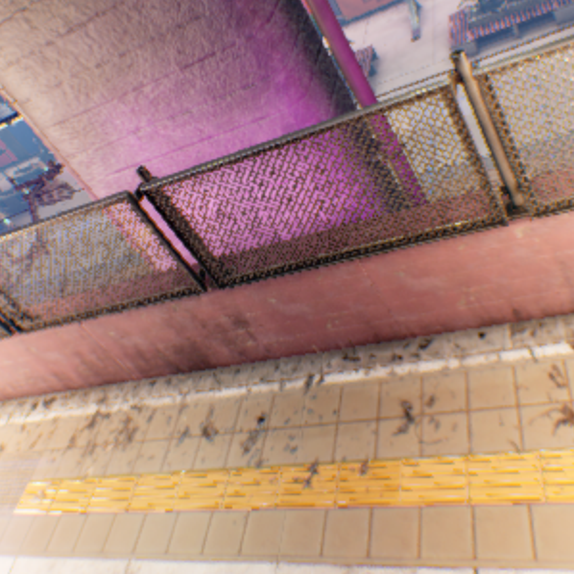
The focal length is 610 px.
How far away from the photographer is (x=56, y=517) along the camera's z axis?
19.9ft

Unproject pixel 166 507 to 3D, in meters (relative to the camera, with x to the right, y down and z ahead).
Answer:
(-1.04, 1.80, 5.51)

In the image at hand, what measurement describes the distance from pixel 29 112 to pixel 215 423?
3.85 m

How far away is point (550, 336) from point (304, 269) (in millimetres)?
1881

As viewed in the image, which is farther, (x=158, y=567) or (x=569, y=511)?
(x=158, y=567)

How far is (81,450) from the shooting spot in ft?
21.4

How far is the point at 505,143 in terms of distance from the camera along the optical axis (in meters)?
3.74

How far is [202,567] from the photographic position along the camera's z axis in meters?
4.99

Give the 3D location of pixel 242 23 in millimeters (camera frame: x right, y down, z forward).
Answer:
(-403, -2382, 5209)

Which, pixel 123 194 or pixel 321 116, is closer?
pixel 123 194

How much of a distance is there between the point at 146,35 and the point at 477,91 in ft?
10.6

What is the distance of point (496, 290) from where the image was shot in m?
4.77

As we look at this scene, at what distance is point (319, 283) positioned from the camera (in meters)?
5.06

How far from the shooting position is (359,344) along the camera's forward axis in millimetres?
5573

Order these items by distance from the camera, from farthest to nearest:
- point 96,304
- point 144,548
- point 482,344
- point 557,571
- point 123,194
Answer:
point 96,304
point 144,548
point 482,344
point 123,194
point 557,571

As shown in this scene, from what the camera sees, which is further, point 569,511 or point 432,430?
point 432,430

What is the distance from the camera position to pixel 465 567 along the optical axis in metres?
4.12

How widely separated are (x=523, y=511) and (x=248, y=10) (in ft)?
14.2

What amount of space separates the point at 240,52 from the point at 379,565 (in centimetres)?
418

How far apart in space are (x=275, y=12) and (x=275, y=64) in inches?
20.4

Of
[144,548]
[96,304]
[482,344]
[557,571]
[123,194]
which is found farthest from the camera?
[96,304]

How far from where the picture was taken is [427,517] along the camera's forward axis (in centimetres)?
442

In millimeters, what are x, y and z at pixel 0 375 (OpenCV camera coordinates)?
(-3374, 982, 7304)
